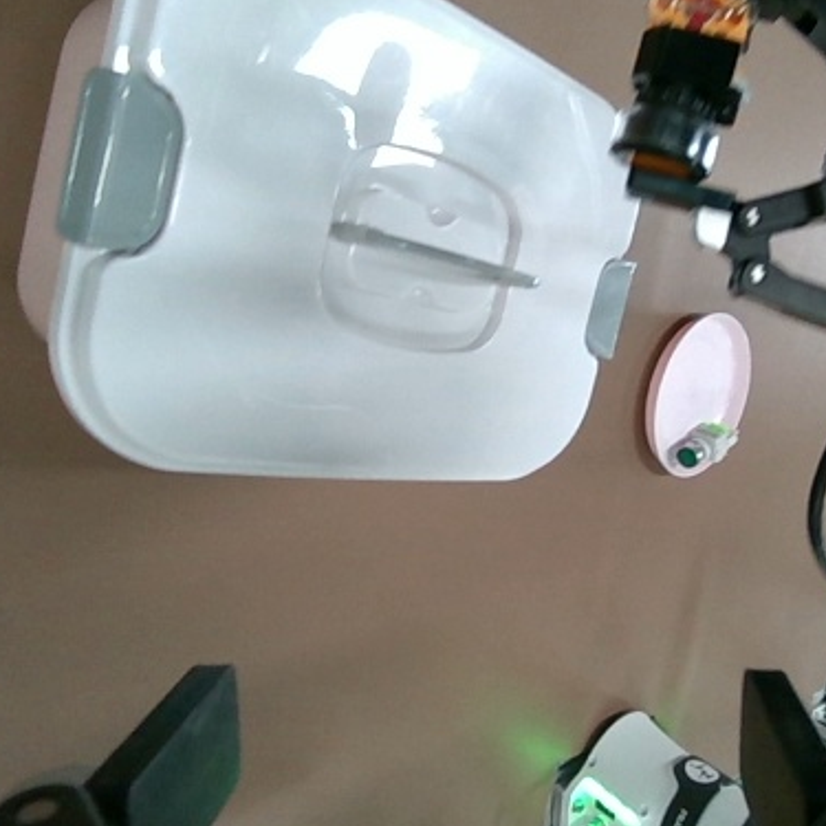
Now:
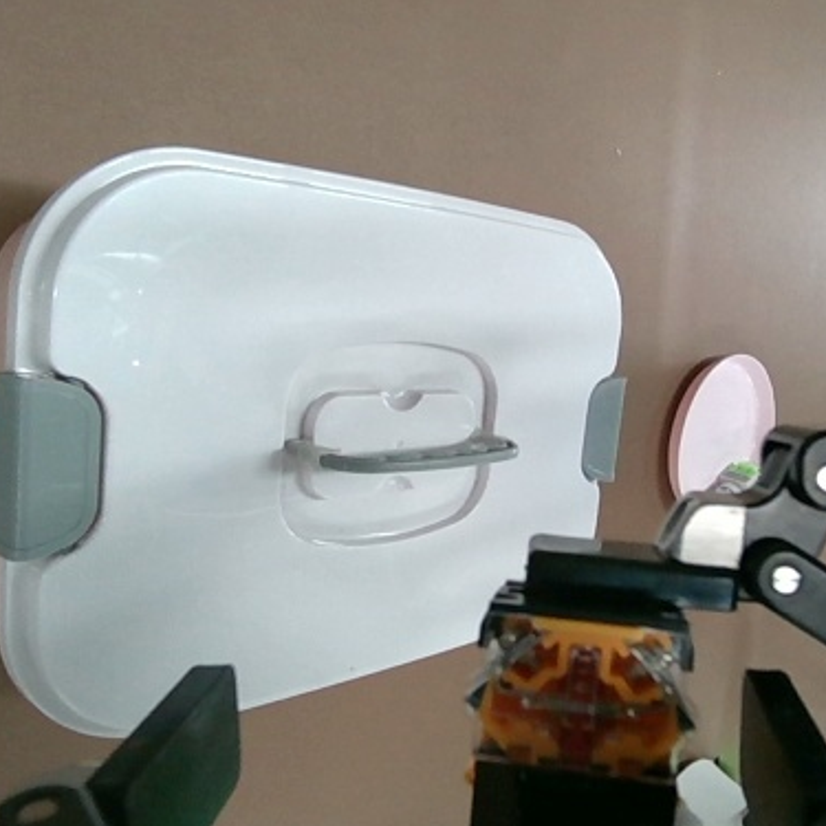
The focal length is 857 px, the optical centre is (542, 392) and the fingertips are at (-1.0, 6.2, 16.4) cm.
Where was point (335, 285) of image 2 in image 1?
[397, 83]
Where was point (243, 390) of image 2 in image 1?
[303, 153]
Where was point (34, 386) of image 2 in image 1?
[128, 83]
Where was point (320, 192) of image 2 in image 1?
out of view
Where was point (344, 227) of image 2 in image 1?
[412, 32]
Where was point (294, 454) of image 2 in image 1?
[338, 231]
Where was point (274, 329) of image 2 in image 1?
[339, 106]
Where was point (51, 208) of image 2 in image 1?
out of view
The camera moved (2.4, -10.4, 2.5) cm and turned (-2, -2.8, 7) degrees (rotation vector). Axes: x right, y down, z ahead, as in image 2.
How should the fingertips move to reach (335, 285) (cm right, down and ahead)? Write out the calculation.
In image 1: (397, 83)
Lens distortion: small
Corrected for the turn = (397, 83) rotated by (2, 2.8, -7) degrees = (400, 69)
Shift in y = 69 - 285 = -216 px
Pixels from centre = 69 - 392 = -323 px
Depth = (focal length * move down - pixels from centre * move ahead) / shift = (857 * (-10.4) - (-323) * 2.5) / (-216) = (-8912.8 - (-807.5)) / (-216) = -8105.3 / (-216) = 37.5 cm
Right of the camera = (x - centre x) * depth / focal length = (335 - 542) * 37.5 / 857 = -9.1 cm
Down from the camera = (y - centre y) * depth / focal length = (285 - 392) * 37.5 / 857 = -4.7 cm
Offset = (right, down, depth) - fingertips = (-9.1, -4.7, 37.5) - (-1.0, 6.2, 16.4) = (-8.1, -10.9, 21.1) cm
Between the fingers? no
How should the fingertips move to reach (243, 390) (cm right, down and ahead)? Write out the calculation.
In image 1: (303, 153)
Lens distortion: small
Corrected for the turn = (303, 153) rotated by (2, 2.8, -7) degrees = (316, 152)
Shift in y = 152 - 390 = -238 px
Pixels from centre = 152 - 392 = -240 px
Depth = (focal length * move down - pixels from centre * move ahead) / shift = (857 * (-10.4) - (-240) * 2.5) / (-238) = (-8912.8 - (-600)) / (-238) = -8312.8 / (-238) = 34.9 cm
Right of the camera = (x - centre x) * depth / focal length = (243 - 542) * 34.9 / 857 = -12.2 cm
Down from the camera = (y - centre y) * depth / focal length = (390 - 392) * 34.9 / 857 = -0.1 cm
Offset = (right, down, depth) - fingertips = (-12.2, -0.1, 34.9) - (-1.0, 6.2, 16.4) = (-11.2, -6.3, 18.5) cm
Between the fingers? no
